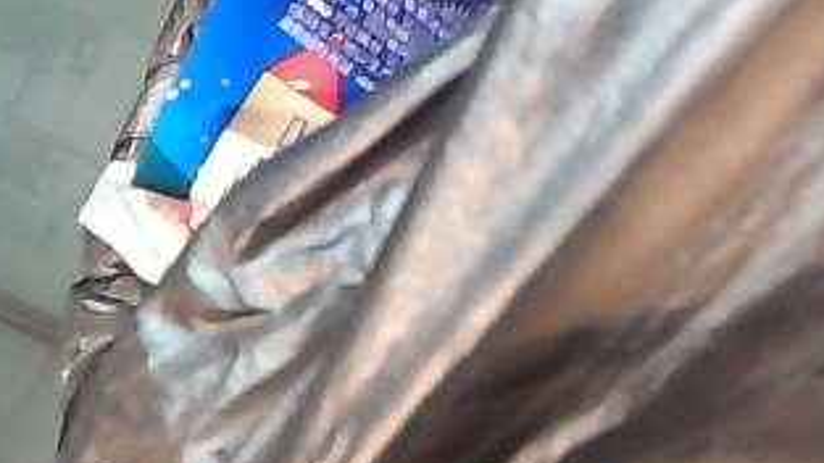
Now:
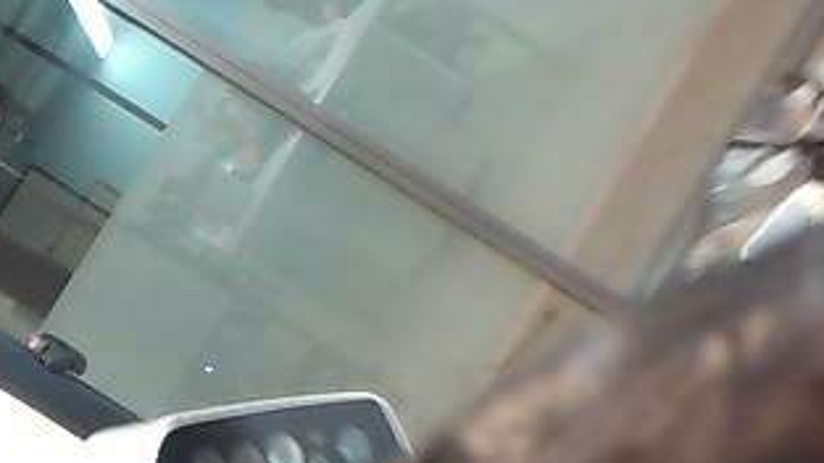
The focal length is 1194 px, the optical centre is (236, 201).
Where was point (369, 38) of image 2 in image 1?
out of view
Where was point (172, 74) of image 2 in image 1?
out of view
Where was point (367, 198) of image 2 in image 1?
out of view
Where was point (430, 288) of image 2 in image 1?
[33, 411]
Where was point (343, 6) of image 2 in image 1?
out of view
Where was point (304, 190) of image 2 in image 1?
out of view
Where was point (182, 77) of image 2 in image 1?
out of view
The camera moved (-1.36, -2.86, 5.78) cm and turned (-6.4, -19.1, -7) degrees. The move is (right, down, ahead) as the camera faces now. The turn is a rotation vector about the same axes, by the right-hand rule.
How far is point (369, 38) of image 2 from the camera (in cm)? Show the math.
Same point in image 1: out of view, so can't triangulate
Depth by eye ~ 262.5 cm
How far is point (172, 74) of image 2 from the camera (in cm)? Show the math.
Same point in image 1: out of view, so can't triangulate
Depth by eye ~ 281.2 cm
